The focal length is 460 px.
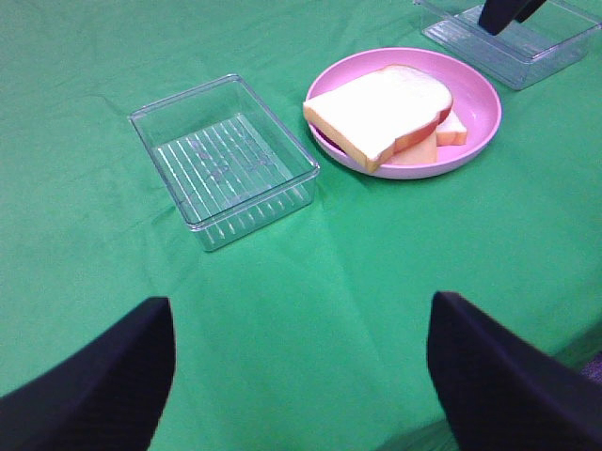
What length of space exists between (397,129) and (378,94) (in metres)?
0.061

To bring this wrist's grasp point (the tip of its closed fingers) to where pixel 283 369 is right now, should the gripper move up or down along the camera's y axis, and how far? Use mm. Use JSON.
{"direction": "down", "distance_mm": 96}

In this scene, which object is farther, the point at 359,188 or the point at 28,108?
the point at 28,108

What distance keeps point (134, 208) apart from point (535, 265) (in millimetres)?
386

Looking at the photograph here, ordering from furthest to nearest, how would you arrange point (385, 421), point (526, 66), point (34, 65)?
point (34, 65), point (526, 66), point (385, 421)

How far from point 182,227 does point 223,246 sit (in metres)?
0.050

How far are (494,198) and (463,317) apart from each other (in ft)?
1.278

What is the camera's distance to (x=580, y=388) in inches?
2.96

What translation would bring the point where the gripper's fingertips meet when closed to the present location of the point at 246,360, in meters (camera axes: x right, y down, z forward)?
(-0.041, 0.091, 0.247)

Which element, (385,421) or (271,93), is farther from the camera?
(271,93)

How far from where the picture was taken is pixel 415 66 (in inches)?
22.71

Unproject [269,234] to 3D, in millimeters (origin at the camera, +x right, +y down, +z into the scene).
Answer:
(-28, 28, 447)

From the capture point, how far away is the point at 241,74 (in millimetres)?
627

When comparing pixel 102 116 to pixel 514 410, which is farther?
pixel 102 116

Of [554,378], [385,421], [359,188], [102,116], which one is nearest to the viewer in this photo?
[554,378]

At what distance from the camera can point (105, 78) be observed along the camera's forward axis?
64.3 cm

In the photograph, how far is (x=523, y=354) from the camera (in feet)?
0.285

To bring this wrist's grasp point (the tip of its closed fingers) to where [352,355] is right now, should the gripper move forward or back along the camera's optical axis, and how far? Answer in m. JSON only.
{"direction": "forward", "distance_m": 0.244}

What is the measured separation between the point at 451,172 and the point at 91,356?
0.447m

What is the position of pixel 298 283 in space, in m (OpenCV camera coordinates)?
(0.000, 0.069, 0.410)

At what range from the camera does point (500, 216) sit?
44.3 cm

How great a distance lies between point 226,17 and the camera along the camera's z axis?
0.734 meters

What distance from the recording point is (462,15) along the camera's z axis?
68.3 centimetres

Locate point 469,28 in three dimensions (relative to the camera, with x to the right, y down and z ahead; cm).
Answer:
(21.0, -21.7, 57.6)

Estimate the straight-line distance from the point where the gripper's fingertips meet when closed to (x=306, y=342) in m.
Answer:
0.265

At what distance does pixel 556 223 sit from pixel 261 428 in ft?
1.043

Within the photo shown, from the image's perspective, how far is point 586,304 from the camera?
38.1cm
